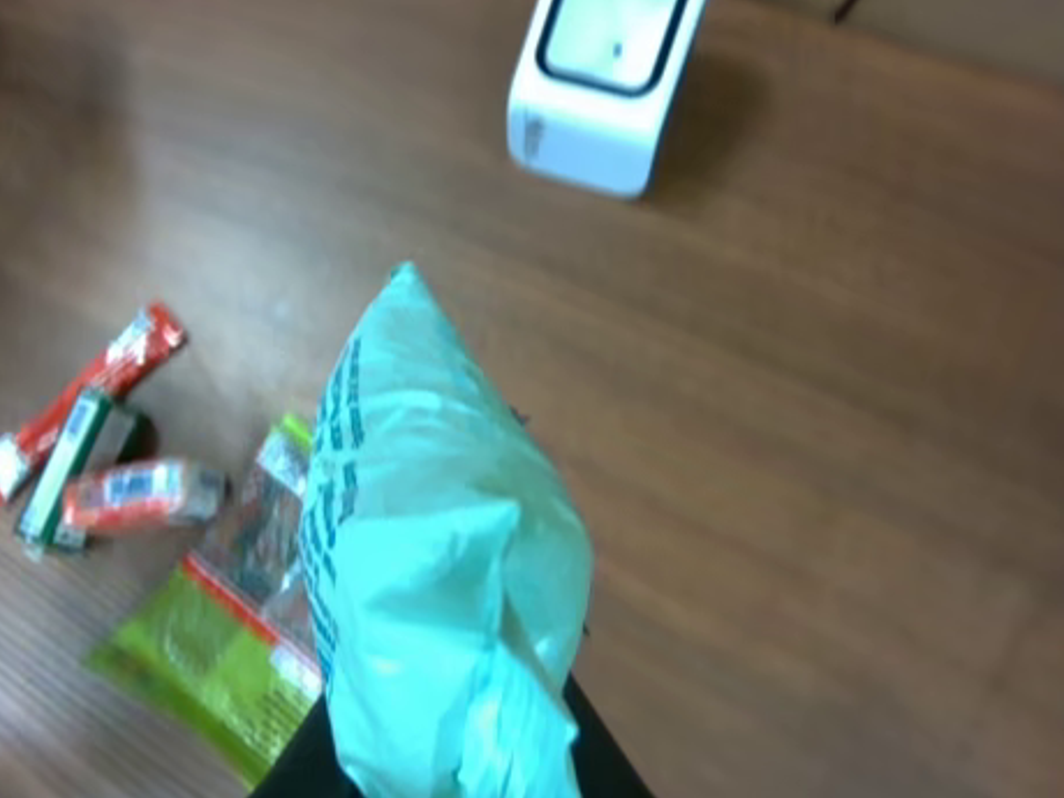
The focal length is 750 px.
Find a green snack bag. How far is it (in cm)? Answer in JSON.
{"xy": [211, 655], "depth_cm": 41.7}
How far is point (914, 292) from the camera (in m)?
0.416
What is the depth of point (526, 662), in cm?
7.5
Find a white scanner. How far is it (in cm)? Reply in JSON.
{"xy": [611, 35], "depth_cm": 40.7}
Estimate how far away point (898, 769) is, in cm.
35.6
